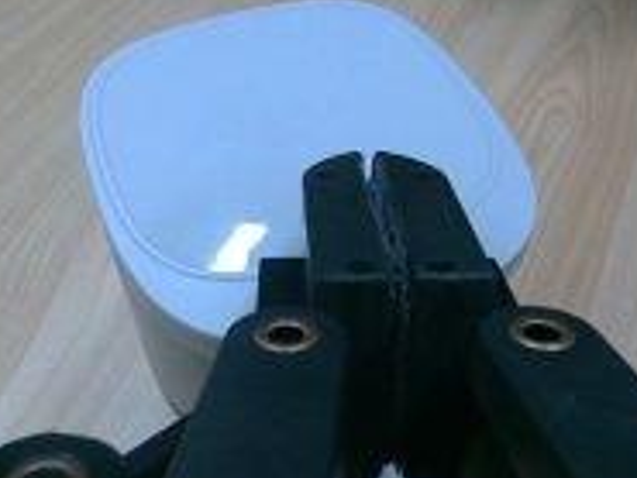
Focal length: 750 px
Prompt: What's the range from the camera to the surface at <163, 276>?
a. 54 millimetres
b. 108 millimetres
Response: b. 108 millimetres

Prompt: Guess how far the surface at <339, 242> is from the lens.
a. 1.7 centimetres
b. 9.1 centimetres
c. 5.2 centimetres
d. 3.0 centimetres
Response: b. 9.1 centimetres

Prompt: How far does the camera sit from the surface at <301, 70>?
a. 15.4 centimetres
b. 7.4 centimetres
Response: a. 15.4 centimetres

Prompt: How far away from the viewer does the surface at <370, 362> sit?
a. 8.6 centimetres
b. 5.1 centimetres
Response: a. 8.6 centimetres

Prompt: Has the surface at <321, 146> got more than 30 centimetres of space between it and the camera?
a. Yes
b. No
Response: b. No

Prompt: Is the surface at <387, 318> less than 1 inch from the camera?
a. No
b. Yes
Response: a. No

